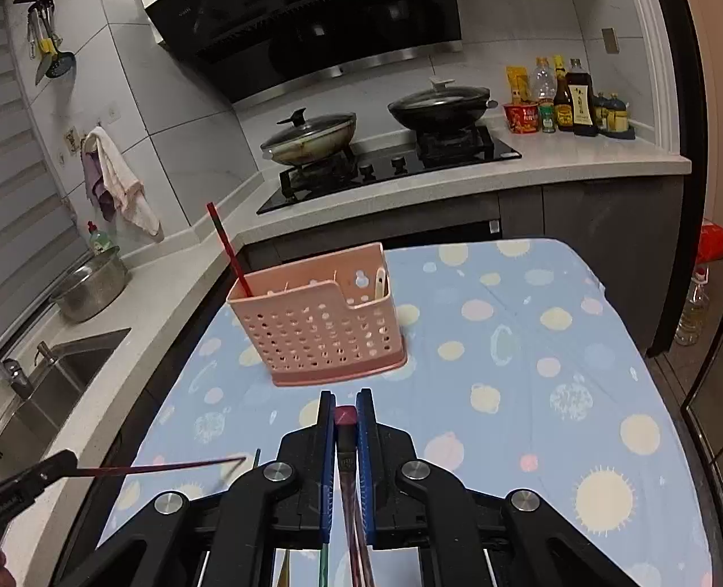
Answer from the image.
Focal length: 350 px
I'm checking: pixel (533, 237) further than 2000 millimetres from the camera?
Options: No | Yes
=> No
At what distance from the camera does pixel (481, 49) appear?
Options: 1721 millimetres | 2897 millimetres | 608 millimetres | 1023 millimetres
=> 1023 millimetres
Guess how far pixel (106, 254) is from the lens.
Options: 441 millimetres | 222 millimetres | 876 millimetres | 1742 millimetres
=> 876 millimetres
